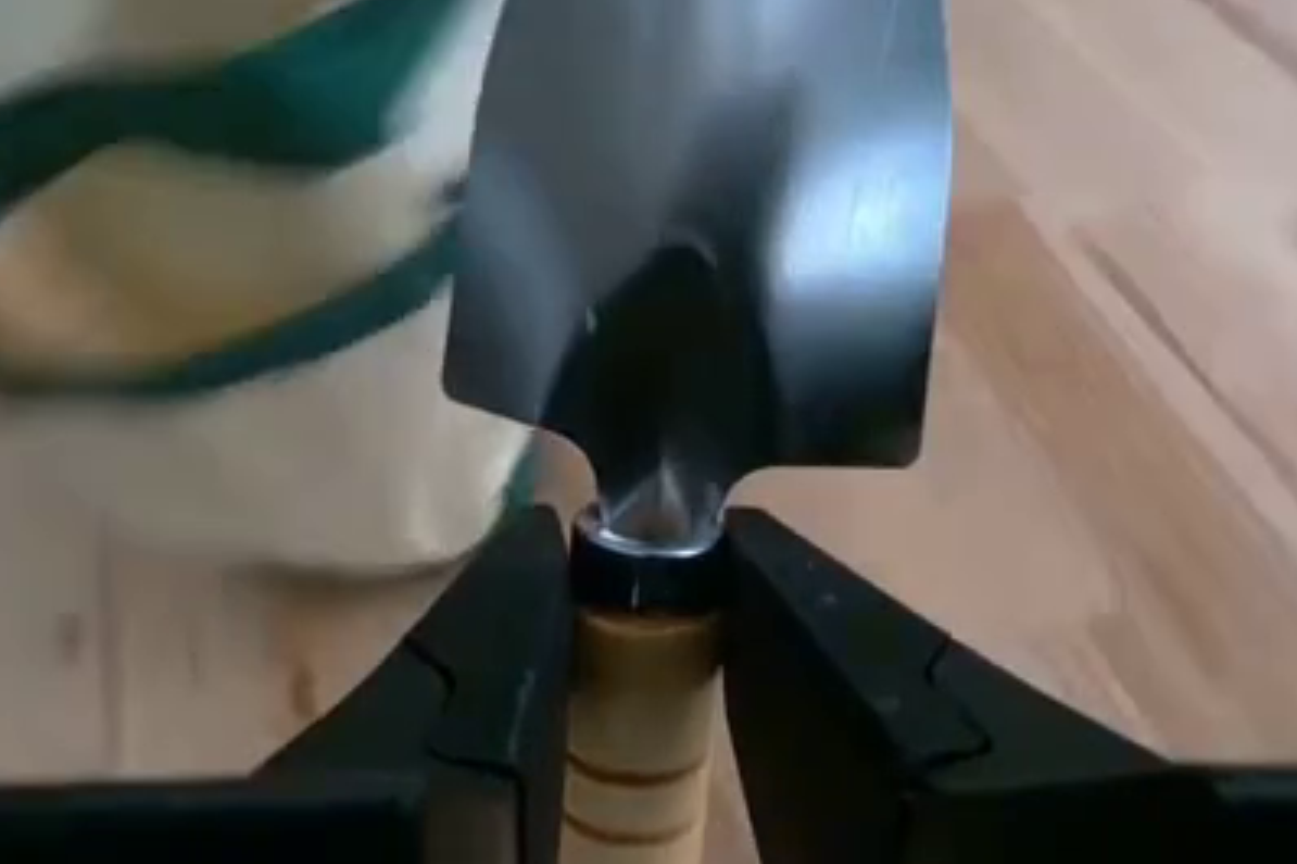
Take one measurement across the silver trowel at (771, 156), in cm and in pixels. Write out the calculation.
Physical span ≈ 4.3 cm
Edge pixels: (477, 128), (950, 174)
Apparent span = √((950 − 477)² + (174 − 128)²) = 475 px
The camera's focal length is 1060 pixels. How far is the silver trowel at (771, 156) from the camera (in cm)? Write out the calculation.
Distance = focal length × physical span / apparent span = 1060 × 4.3 / 475 = 9.6 cm
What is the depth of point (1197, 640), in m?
0.220
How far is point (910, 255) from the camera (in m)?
0.096
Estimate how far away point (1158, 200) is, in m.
0.289
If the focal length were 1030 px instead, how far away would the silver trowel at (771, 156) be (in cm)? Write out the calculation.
Distance = focal length × physical span / apparent span = 1030 × 4.3 / 475 = 9.3 cm
